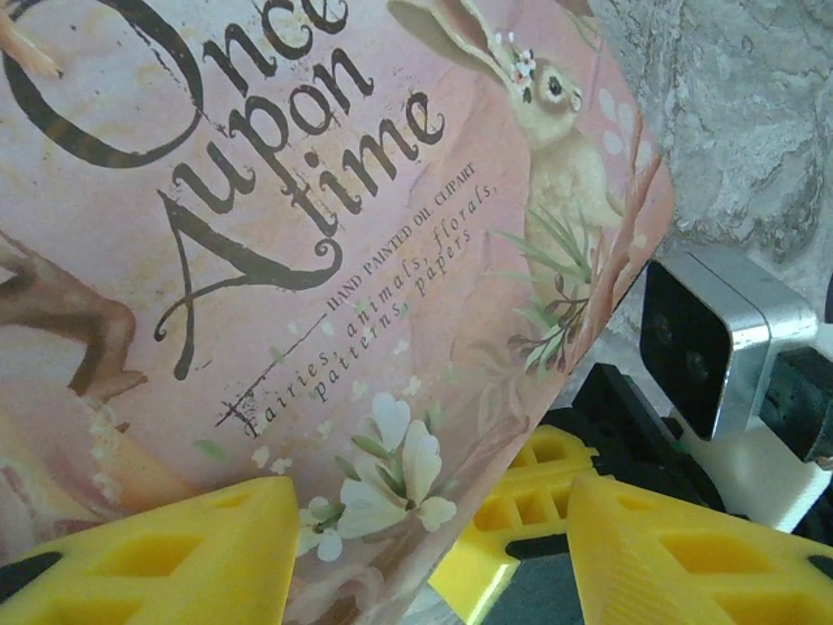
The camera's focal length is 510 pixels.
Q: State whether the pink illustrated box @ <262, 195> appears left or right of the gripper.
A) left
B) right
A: A
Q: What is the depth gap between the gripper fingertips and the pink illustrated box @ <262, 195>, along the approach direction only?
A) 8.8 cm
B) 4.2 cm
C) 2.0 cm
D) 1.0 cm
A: C
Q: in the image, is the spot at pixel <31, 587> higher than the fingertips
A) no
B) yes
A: A
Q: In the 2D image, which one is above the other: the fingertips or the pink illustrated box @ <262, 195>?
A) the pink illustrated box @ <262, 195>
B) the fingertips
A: A
